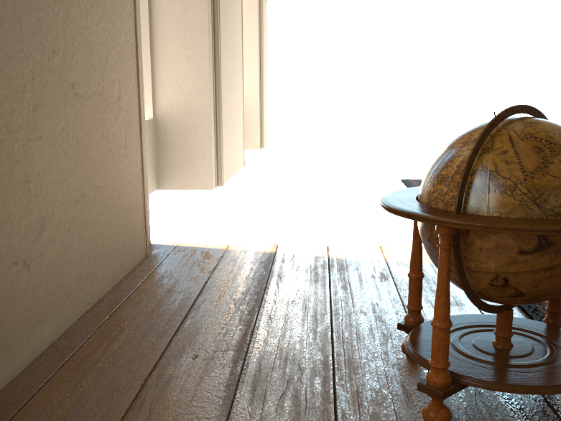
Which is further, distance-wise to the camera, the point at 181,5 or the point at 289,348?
the point at 181,5

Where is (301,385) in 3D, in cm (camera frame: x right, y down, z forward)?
(11, 92, 331)

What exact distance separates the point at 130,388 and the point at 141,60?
3774 millimetres

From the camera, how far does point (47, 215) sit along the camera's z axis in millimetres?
3853

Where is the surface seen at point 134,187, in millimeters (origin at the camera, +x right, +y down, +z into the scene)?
(-1292, -206, 5656)

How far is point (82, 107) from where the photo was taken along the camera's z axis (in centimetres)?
442

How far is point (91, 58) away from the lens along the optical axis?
459 cm

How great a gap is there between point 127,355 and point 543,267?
2333mm

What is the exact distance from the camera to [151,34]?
32.6ft

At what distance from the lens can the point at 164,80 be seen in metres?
10.1

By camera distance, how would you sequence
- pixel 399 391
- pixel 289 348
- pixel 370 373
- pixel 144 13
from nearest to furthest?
pixel 399 391 < pixel 370 373 < pixel 289 348 < pixel 144 13

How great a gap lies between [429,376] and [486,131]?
3.68 ft

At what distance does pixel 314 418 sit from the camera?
2968 mm

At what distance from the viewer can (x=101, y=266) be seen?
4803 millimetres

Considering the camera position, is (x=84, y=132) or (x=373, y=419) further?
(x=84, y=132)

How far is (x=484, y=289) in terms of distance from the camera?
9.53 ft

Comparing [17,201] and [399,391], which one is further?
[17,201]

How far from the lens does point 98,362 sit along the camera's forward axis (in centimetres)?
361

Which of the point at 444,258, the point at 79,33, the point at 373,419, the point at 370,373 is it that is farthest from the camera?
the point at 79,33

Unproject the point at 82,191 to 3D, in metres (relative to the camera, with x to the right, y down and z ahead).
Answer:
(-1.37, -0.13, 4.42)

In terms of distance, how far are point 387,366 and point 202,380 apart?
3.40ft

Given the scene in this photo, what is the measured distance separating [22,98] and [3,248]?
844 mm

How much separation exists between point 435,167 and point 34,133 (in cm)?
226
